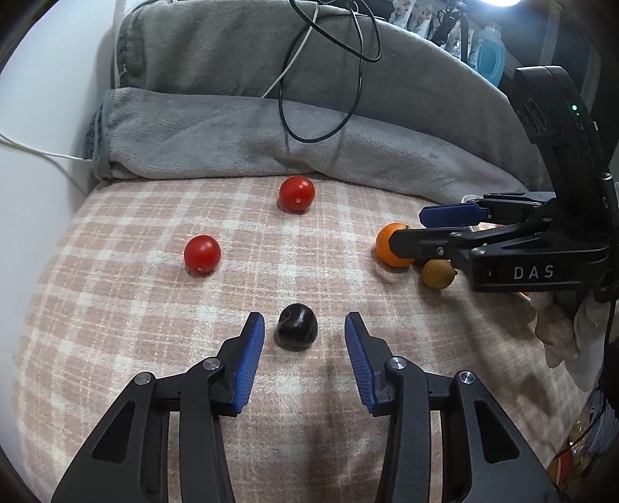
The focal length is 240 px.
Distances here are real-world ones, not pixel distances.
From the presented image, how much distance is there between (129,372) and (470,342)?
243mm

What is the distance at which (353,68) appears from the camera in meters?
0.199

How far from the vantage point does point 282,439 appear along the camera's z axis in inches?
3.69

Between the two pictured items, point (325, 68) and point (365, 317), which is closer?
point (365, 317)

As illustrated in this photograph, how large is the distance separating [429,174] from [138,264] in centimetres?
31.3

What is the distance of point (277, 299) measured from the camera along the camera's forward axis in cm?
15.0

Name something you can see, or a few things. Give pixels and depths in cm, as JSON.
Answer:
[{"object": "grey blanket", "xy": [271, 127], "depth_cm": 21.2}, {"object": "dark plum", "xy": [296, 325], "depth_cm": 12.2}]

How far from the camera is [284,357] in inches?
4.95

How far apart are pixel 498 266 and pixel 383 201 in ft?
0.607

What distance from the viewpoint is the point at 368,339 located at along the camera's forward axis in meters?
0.091

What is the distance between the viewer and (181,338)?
0.386 feet

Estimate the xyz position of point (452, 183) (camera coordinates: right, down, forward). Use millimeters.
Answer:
(197, -99, 266)

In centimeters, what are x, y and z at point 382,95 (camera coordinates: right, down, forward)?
(9.2, -19.2, 22.4)

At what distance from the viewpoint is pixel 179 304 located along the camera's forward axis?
5.18 inches

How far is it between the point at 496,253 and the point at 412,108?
246mm

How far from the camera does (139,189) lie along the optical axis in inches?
7.47

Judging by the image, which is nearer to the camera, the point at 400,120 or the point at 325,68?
the point at 325,68

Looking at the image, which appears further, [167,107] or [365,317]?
[167,107]
